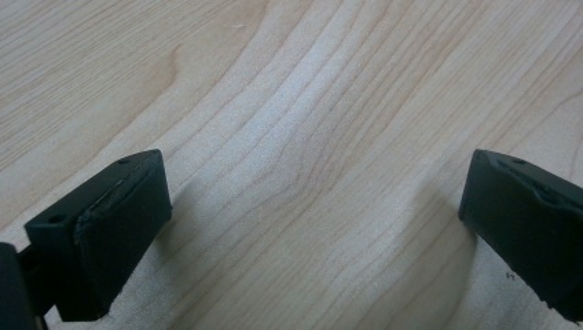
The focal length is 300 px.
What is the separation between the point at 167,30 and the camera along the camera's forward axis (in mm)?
129

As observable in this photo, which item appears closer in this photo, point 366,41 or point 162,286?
point 162,286

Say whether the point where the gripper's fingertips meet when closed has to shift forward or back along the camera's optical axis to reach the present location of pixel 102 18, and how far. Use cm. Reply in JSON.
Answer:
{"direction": "forward", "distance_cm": 2.1}

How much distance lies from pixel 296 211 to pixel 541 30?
0.130m

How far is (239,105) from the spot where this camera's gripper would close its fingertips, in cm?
3.9

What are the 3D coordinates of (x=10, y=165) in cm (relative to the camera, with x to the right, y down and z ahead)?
(-10.0, 0.0, 10.6)

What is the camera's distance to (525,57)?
4.76 inches

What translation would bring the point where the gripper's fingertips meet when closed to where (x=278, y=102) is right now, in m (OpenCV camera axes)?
(-0.015, -0.026, 0.002)

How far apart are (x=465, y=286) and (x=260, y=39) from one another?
118 mm

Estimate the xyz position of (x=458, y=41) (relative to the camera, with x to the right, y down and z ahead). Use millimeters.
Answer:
(70, -52, 124)

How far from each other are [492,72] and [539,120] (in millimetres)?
25

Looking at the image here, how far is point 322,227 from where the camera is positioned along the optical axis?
9.6cm

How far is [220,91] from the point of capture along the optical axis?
0.116 meters

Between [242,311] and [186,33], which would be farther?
[186,33]

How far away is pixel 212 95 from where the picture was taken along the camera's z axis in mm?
116

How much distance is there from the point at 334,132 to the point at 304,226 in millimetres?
35

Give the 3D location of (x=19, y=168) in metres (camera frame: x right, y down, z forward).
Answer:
(-0.096, 0.001, 0.105)

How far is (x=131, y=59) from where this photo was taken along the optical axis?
0.123 m

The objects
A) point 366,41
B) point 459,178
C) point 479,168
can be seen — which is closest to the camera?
point 479,168

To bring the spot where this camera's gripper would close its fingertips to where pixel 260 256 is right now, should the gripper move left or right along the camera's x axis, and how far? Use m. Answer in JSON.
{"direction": "left", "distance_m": 0.020}

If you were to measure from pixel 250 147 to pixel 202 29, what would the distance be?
62 millimetres

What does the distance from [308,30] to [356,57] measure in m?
0.024

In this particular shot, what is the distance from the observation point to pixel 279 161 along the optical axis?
0.104m

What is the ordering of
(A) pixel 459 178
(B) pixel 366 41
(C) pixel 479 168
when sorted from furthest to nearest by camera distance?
(B) pixel 366 41 > (A) pixel 459 178 > (C) pixel 479 168

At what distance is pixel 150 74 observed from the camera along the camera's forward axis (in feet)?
0.393

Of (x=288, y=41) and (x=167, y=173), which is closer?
(x=167, y=173)

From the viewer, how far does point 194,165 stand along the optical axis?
104 mm
